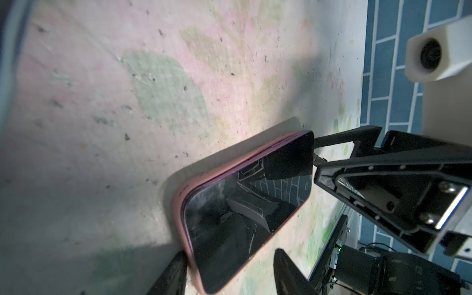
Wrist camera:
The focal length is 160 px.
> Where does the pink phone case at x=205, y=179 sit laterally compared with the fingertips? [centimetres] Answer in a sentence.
To be in line with the pink phone case at x=205, y=179, the fingertips should slide 1.3 centimetres to the left.
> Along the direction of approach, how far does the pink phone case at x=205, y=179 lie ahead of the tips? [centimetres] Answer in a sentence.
The remaining forward travel before the fingers are even with the pink phone case at x=205, y=179 is 2.0 centimetres.
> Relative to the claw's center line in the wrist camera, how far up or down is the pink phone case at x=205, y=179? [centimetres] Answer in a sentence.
Measured in the wrist cam image, the pink phone case at x=205, y=179's vertical distance from the end effector's aim line is 3.6 centimetres up.
